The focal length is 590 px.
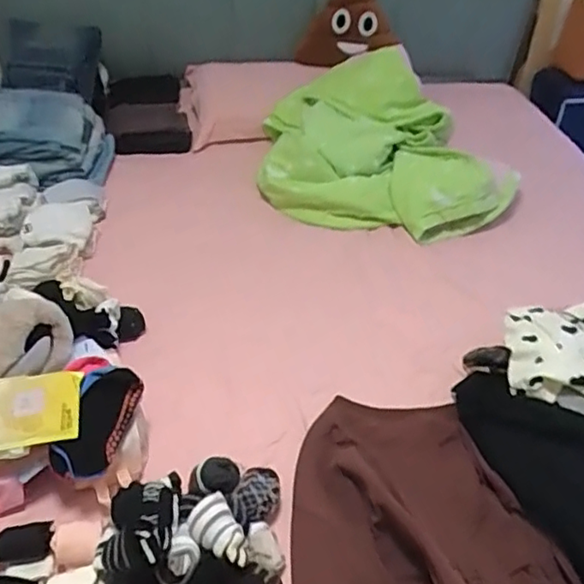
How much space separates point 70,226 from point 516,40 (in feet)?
5.85

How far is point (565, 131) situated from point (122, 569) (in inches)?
83.82

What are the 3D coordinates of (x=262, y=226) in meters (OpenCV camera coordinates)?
(-0.075, -0.165, 1.478)

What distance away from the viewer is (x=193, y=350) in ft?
3.63

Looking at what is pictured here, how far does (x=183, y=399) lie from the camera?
103.9 centimetres

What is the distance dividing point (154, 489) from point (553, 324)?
0.72 meters

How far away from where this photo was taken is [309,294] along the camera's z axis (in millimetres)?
1252

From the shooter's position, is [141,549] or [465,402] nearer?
[141,549]

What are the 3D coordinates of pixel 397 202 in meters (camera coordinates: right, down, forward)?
(0.261, -0.221, 1.447)

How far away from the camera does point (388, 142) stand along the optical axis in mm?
1531

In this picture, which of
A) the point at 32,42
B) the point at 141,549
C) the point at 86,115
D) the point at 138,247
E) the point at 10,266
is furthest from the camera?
the point at 32,42

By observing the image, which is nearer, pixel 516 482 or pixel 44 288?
pixel 516 482

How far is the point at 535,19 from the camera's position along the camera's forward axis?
2152 mm

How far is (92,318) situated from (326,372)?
1.441ft

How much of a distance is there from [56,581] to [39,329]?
1.235ft

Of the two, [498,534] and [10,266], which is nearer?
[498,534]

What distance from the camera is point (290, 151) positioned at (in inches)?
60.27

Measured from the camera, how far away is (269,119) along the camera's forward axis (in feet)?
5.55

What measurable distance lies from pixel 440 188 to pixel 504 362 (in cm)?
50.4

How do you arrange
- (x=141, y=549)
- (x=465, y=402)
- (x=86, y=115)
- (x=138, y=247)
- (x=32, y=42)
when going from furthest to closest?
(x=32, y=42) → (x=86, y=115) → (x=138, y=247) → (x=465, y=402) → (x=141, y=549)

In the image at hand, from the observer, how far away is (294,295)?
1.26 meters

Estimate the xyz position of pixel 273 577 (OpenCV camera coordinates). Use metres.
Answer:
(-0.024, 0.378, 0.775)

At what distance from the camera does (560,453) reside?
88.2 centimetres
